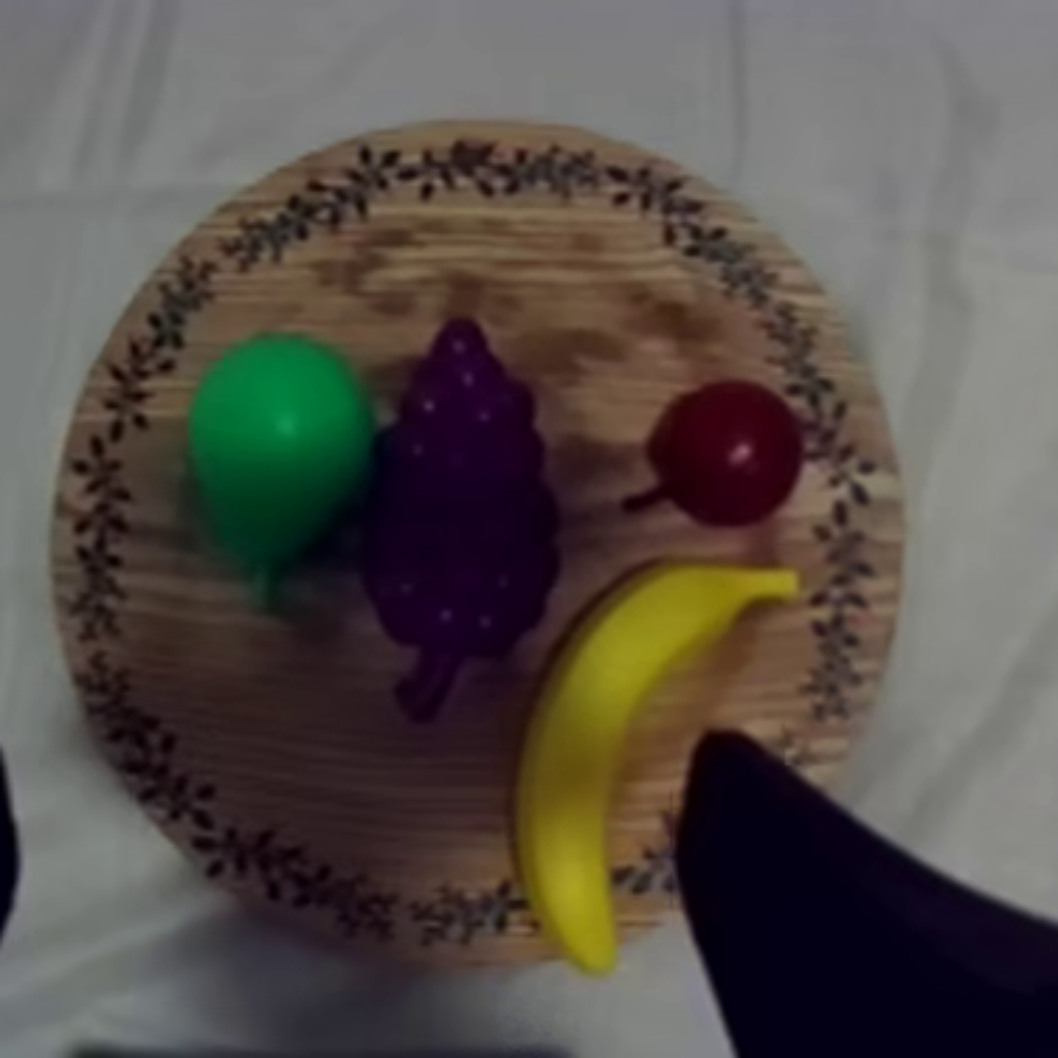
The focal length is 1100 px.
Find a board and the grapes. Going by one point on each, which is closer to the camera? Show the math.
Board: at (538, 178), depth: about 38.4 cm
Grapes: at (460, 521), depth: about 33.7 cm
Depths: 33.7 < 38.4
Answer: grapes
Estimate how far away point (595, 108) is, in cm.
39.8
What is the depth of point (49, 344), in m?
0.416
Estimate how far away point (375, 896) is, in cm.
36.1
